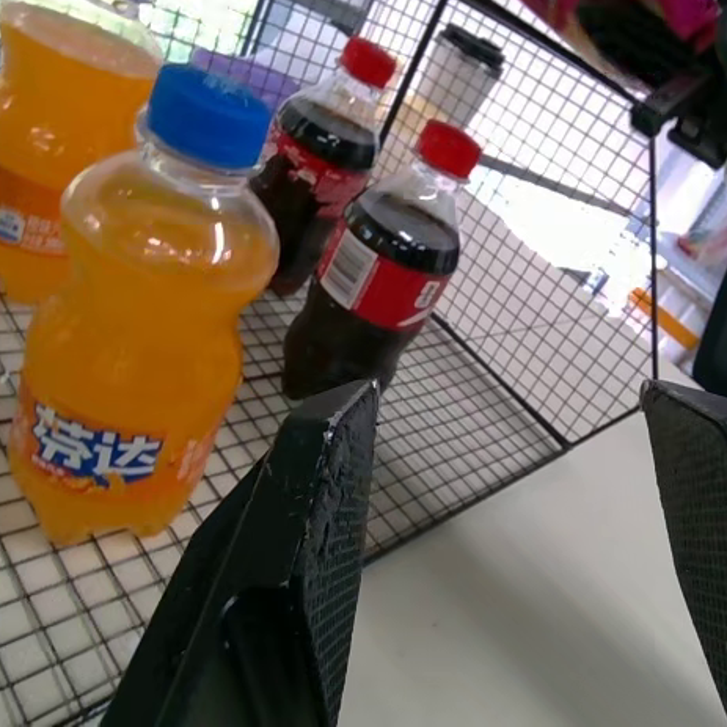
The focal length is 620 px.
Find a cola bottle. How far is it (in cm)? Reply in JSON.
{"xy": [388, 263], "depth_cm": 27.5}
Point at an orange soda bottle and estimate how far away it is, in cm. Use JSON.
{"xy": [131, 374], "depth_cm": 17.3}
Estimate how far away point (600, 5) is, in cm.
22.8
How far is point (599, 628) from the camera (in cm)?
30.3
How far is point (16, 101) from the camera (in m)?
0.231
